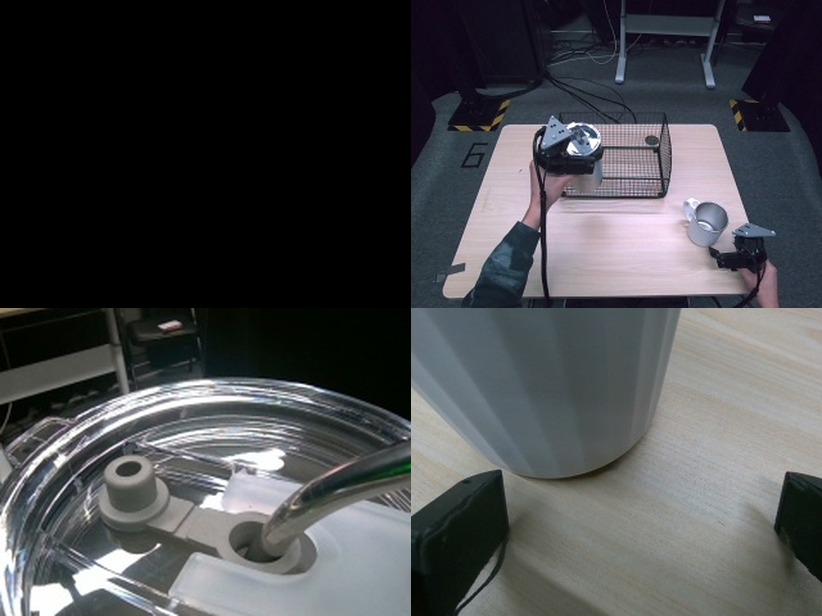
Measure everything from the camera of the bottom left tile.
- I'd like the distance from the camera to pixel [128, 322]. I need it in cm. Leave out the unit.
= 228.7
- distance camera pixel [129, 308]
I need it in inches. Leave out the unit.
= 88.8
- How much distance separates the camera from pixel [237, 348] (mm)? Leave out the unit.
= 1586
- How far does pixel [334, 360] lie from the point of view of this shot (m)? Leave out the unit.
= 1.152
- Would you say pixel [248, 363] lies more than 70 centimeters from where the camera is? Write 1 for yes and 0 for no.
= 1
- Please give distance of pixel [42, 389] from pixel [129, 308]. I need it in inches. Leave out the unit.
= 29.7
